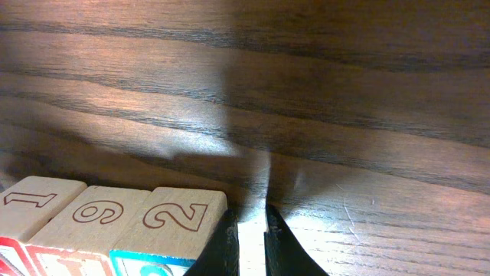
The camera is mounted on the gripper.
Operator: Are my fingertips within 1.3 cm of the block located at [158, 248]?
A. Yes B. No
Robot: B
